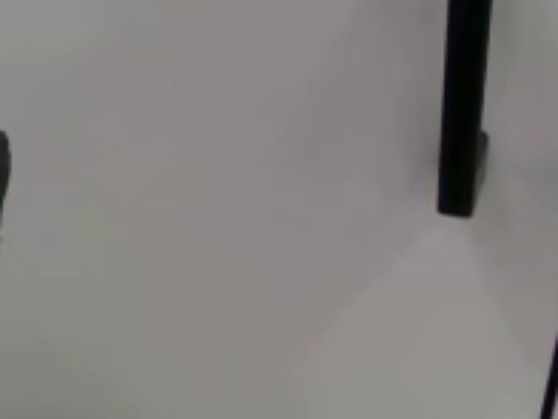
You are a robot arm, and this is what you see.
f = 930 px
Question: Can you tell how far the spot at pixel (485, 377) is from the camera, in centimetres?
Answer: 36.3 cm

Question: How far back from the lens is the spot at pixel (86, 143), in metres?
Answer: 0.343 m

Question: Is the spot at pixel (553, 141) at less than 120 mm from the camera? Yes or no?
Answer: no

